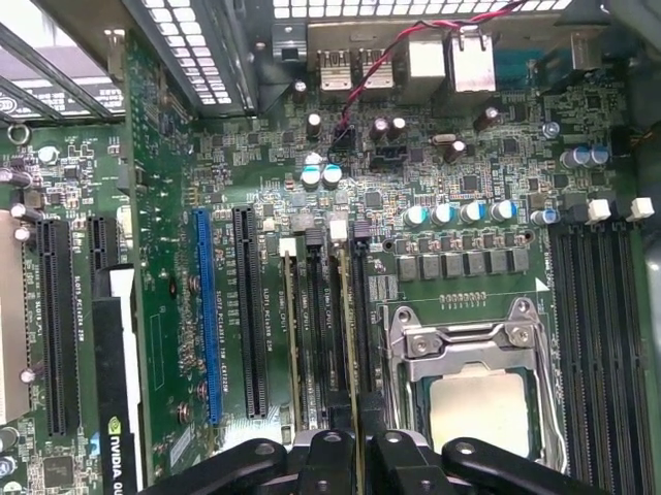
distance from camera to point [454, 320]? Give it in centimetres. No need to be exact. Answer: Point [454, 320] sits 19 cm from the camera.
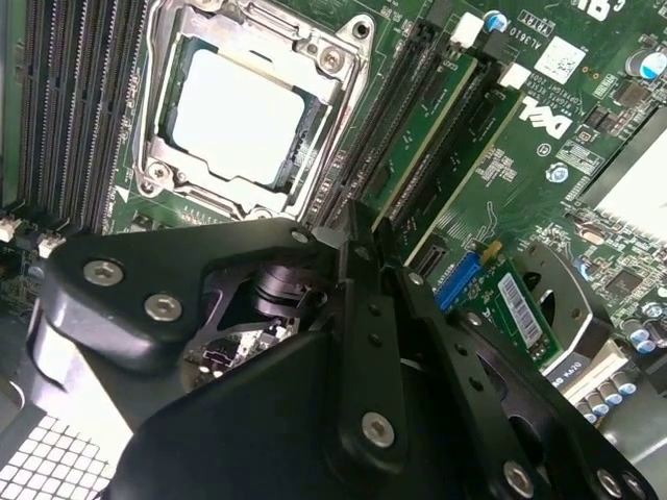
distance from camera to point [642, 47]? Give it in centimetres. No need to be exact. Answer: Point [642, 47] sits 14 cm from the camera.
